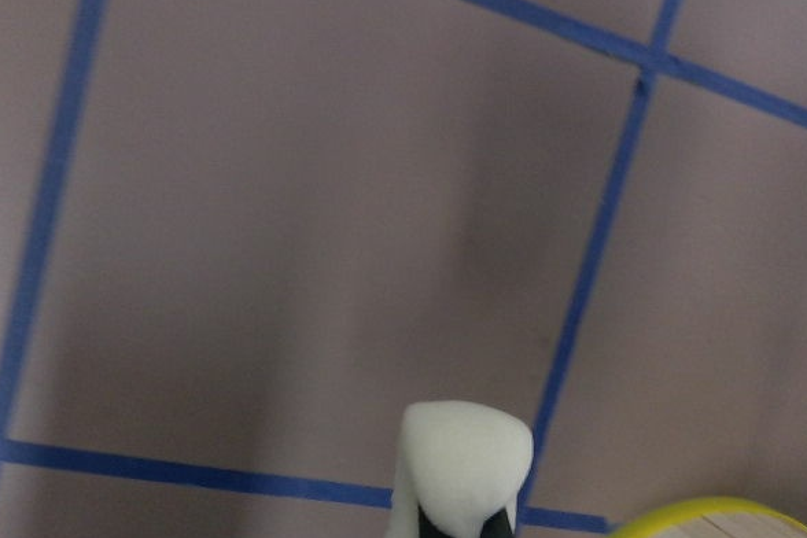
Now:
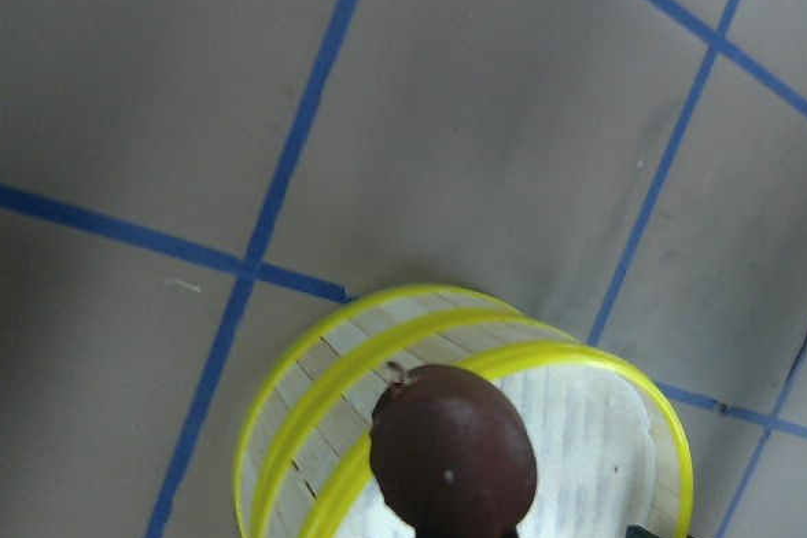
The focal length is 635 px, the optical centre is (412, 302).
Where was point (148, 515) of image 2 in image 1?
out of view
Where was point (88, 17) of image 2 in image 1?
[384, 324]
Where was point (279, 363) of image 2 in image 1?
out of view
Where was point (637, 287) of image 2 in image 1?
out of view
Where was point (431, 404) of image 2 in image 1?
moved
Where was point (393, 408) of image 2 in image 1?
moved
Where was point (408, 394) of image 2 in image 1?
moved
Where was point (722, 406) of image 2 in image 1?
out of view
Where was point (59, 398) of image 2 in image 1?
out of view
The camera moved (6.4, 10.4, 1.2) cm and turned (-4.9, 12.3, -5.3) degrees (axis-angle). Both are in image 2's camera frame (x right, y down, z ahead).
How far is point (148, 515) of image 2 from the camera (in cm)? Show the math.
Same point in image 1: out of view, so can't triangulate
Depth ≈ 34.0 cm
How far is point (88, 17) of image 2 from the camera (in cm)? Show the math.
Same point in image 1: (384, 324)
Lens distortion: small
Without the rotation = (384, 324) rotated by (4.9, -12.3, 5.3) degrees = (245, 260)
Disparity in y = 260 - 17 = 243 px
Pixels from centre = 260 - 302 = -42 px
Depth = (focal length · move down - pixels from centre · move ahead) / disparity = (635 · 10.4 - (-42) · 1.2) / 243 = (6604 - (-50.4)) / 243 = 6654.4 / 243 = 27.4 cm
